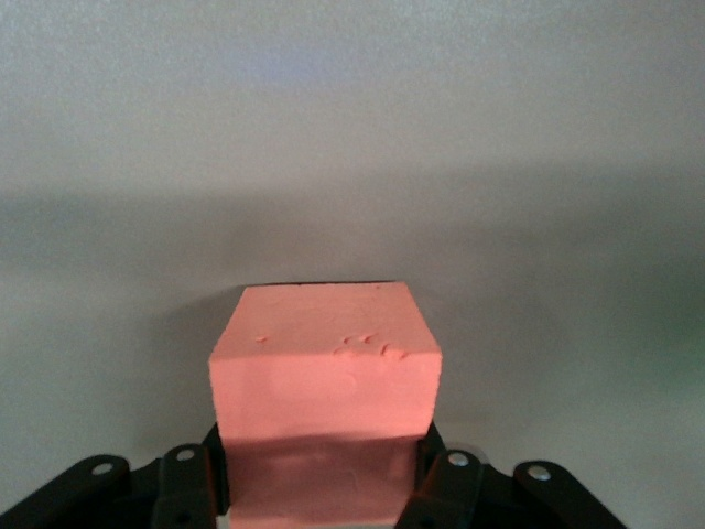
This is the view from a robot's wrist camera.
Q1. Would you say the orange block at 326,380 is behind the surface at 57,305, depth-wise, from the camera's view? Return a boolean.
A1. False

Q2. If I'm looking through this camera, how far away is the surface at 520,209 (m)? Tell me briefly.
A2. It's 0.169 m away.

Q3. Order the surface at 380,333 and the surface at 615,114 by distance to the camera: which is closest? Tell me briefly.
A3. It looks like the surface at 380,333 is nearer.

